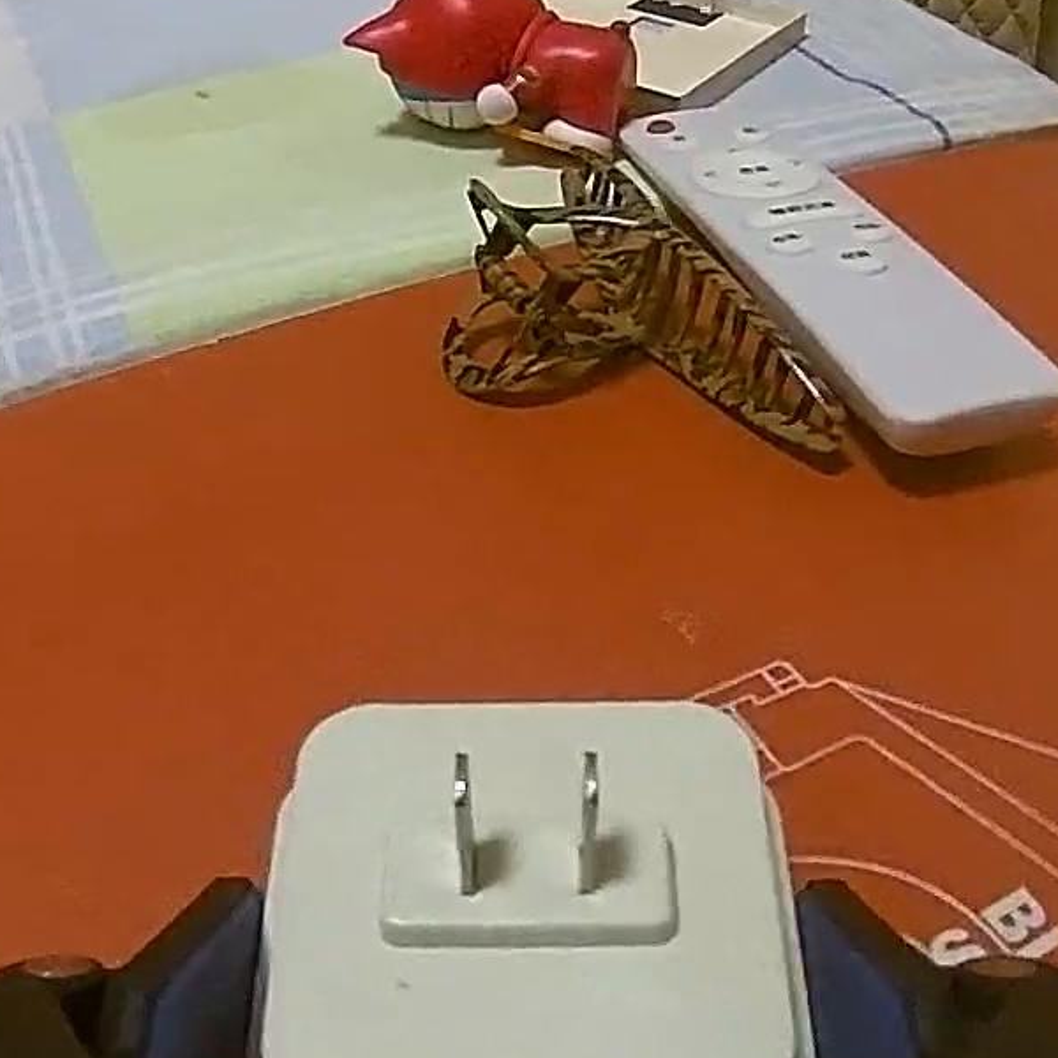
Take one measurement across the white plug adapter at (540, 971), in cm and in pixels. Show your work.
Real span ≈ 5.5 cm
Endpoints: (260, 971), (803, 971)
Span in the image = 803 − 260 = 543 px
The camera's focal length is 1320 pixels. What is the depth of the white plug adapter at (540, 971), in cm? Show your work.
Distance from the camera = focal length × real span / span in the image = 1320 × 5.5 / 543 = 13.4 cm
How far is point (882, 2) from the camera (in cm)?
41.7
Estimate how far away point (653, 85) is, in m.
0.35
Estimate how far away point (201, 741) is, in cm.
19.2
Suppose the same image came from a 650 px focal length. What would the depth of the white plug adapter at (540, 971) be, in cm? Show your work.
Distance from the camera = focal length × real span / span in the image = 650 × 5.5 / 543 = 6.6 cm
